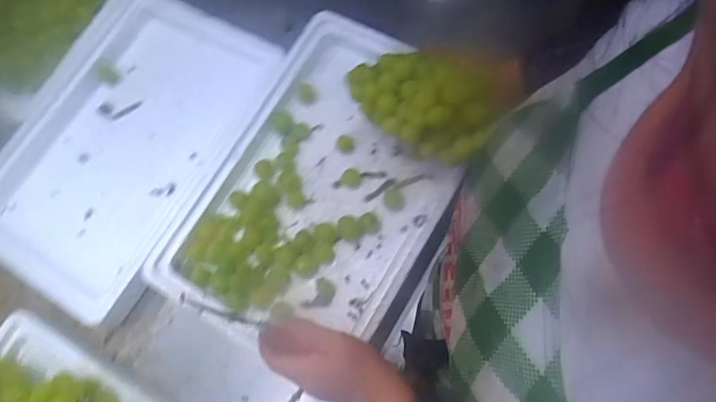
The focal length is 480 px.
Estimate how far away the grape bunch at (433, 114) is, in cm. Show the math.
Edges: (356, 101), (498, 101)
Actual span ~ 15.6 cm
Span in the image = 498 - 356 = 142 px
Distance = focal length * actual span / span in the image = 480 * 15.6 / 142 = 52.7 cm
